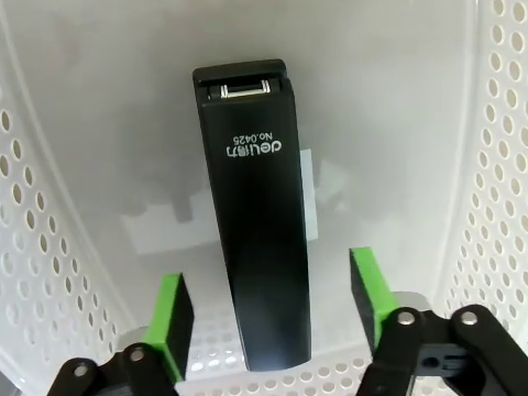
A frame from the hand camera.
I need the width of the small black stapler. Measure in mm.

31 millimeters

